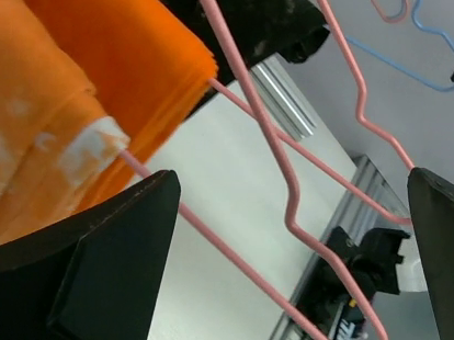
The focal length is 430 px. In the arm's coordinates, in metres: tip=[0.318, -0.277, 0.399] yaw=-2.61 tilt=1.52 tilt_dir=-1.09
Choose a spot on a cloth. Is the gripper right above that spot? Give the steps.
Cloth: pixel (23, 134)
Where the gripper would land: (8, 328)
Error right in the image ≈ -0.072 m, after correcting for the viewing angle (in raw pixels, the point is right of the landing spot)
Error up in the image ≈ 0.039 m
Image right, in the arm's axes = (cos(yaw), sin(yaw)) = (cos(-2.61), sin(-2.61)) = (-0.862, -0.507)
Image up, in the arm's axes = (-sin(yaw), cos(yaw)) = (0.507, -0.862)
Move = error right × image right + error up × image up = -0.072 × (-0.862, -0.507) + 0.039 × (0.507, -0.862) = (0.082, 0.003) m
Goal = tip + move = (0.318, -0.277) + (0.082, 0.003) = (0.400, -0.274) m
Length of the move = √(0.082² + 0.003²) = 0.082 m
Lined up (within 0.02 m)? 0.082 ≥ 0.02, so no
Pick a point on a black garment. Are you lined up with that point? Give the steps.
Black garment: pixel (269, 15)
Where the gripper would land: (8, 328)
Error right in the image ≈ 0.057 m
Error up in the image ≈ 0.211 m
Image right, in the arm's axes = (cos(yaw), sin(yaw)) = (cos(-2.61), sin(-2.61)) = (-0.862, -0.507)
Image up, in the arm's axes = (-sin(yaw), cos(yaw)) = (0.507, -0.862)
Move = error right × image right + error up × image up = 0.057 × (-0.862, -0.507) + 0.211 × (0.507, -0.862) = (0.058, -0.211) m
Goal = tip + move = (0.318, -0.277) + (0.058, -0.211) = (0.376, -0.488) m
Length of the move = √(0.058² + (-0.211)²) = 0.219 m
Lined up (within 0.02 m)? 0.219 ≥ 0.02, so no
